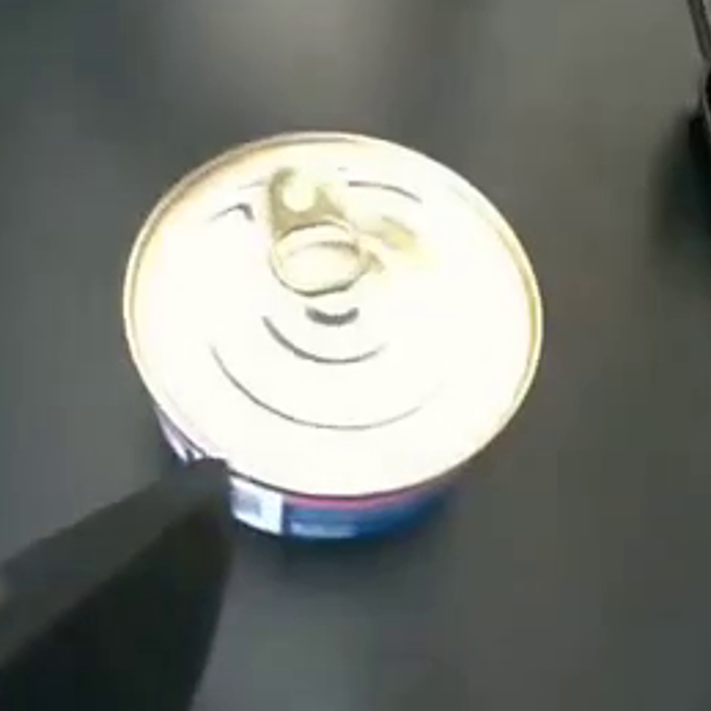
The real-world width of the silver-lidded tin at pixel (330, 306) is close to 3.4 inches.
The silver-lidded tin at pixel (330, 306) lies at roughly 7.3 inches from the camera.
